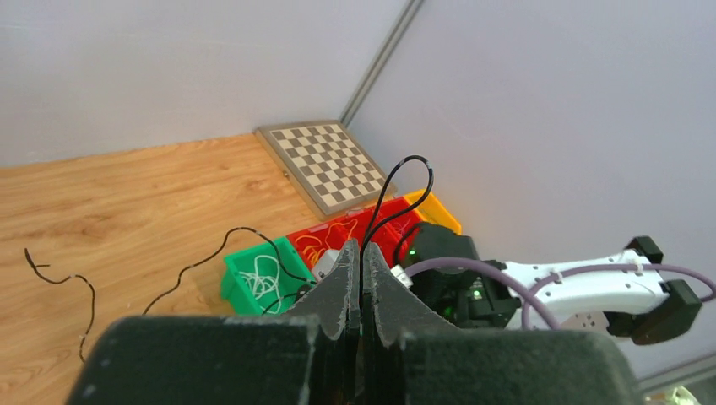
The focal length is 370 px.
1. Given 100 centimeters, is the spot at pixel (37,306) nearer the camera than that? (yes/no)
yes
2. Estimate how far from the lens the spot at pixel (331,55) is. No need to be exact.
88 centimeters
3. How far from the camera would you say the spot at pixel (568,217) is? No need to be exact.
84 centimeters
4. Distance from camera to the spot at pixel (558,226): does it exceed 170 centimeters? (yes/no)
no
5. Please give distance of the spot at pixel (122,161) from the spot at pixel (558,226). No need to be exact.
93 centimeters
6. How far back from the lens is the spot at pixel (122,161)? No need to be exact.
67 centimeters
